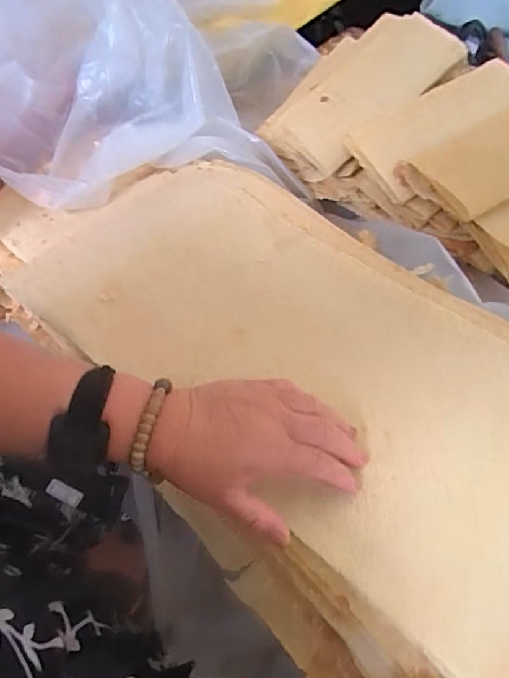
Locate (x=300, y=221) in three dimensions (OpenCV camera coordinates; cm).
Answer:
(6.0, -12.8, 57.8)

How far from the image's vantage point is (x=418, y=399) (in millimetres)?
407

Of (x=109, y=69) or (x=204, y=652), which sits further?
(x=109, y=69)

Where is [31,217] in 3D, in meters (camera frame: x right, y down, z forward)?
(-0.277, -0.143, 0.685)

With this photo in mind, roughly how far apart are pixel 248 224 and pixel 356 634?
0.438m

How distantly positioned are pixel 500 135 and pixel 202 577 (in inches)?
25.55

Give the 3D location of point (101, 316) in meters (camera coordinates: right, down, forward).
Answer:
(-0.145, -0.014, 0.502)

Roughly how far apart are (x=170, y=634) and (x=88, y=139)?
642mm

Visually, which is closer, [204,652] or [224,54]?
[204,652]

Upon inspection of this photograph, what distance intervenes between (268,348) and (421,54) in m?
0.488

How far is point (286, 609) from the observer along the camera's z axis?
388mm

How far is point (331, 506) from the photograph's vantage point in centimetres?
35.4

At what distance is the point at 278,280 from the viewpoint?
1.711 feet

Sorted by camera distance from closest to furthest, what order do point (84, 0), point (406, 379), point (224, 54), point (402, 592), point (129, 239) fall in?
point (402, 592) → point (406, 379) → point (129, 239) → point (84, 0) → point (224, 54)

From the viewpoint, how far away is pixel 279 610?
1.273 ft

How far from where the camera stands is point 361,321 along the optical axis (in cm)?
47.4

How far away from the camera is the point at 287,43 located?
871 mm

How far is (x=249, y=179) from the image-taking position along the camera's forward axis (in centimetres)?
62.4

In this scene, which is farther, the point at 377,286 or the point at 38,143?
the point at 38,143

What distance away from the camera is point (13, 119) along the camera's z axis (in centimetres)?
67.9

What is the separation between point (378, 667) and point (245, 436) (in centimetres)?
21.8

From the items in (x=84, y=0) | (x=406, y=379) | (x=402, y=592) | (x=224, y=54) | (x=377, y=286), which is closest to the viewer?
(x=402, y=592)

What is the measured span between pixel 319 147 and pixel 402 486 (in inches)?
18.04
